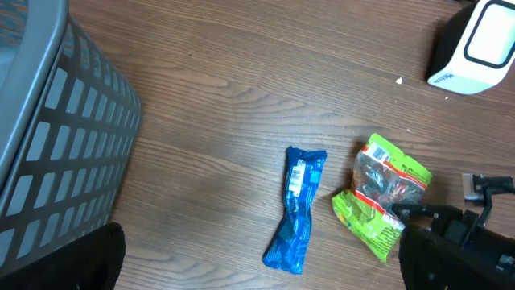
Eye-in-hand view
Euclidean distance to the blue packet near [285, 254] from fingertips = 32 cm
